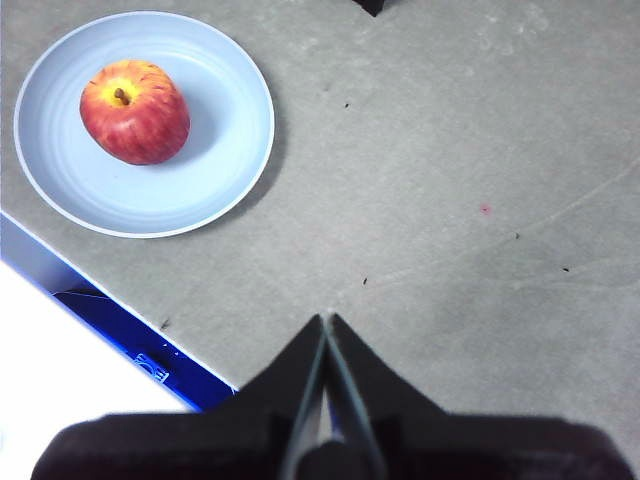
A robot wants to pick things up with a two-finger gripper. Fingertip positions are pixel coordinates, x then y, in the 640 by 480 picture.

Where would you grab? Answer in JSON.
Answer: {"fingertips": [[79, 141], [195, 96]]}

